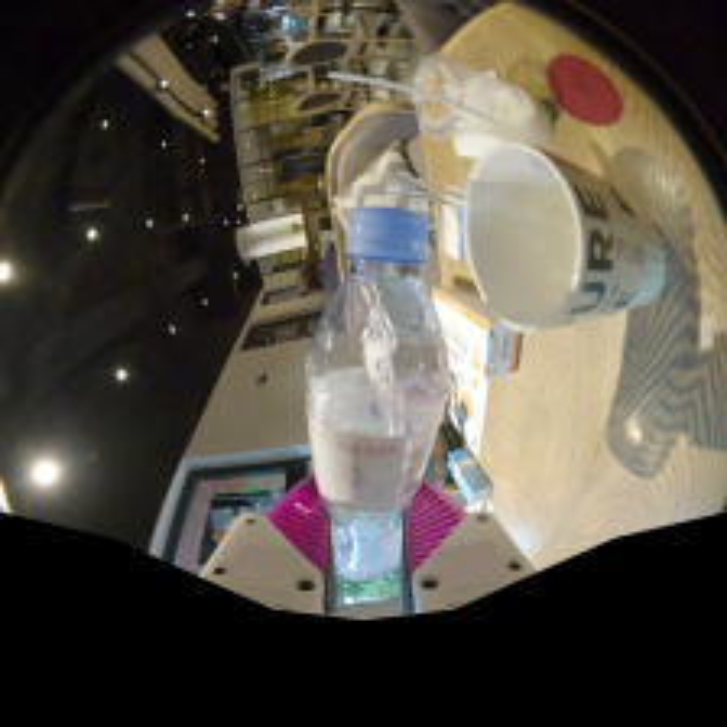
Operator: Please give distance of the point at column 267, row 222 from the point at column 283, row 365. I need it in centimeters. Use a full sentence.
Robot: Taking depth into account, the point at column 267, row 222 and the point at column 283, row 365 are 293.7 centimeters apart.
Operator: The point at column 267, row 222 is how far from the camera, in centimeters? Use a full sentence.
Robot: Along the camera's viewing axis, the point at column 267, row 222 is 441.9 centimeters out.
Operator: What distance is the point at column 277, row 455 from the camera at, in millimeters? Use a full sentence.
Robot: The range from the camera to the point at column 277, row 455 is 1992 millimeters.
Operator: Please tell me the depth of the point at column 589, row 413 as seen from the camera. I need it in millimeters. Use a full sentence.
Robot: In this image, the depth of the point at column 589, row 413 is roughly 197 millimeters.
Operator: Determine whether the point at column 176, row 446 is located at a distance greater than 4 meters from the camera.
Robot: No
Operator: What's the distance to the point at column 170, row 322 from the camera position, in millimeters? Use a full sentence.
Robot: The range from the camera to the point at column 170, row 322 is 2908 millimeters.
